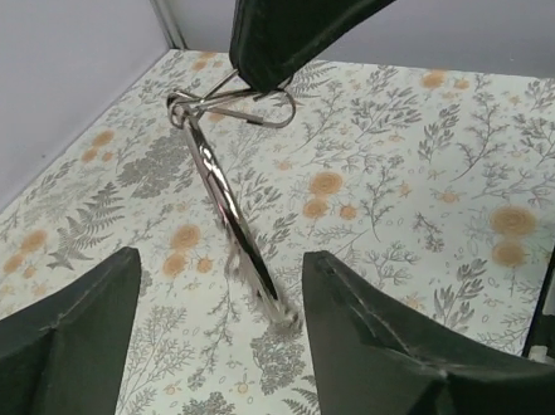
the point at x=409, y=332 distance from lens = 87 mm
estimated 3D distance, the point at x=409, y=332 to the point at x=108, y=98 = 882 mm
far object the point at x=111, y=287 vs the point at x=476, y=27 = the point at x=476, y=27
the point at x=108, y=98 camera range = 873 mm
the point at x=67, y=123 camera range = 821 mm
more distant of the point at x=95, y=105 / the point at x=35, y=237 = the point at x=95, y=105
Euclidean distance the point at x=95, y=105 to the point at x=111, y=287 = 826 mm
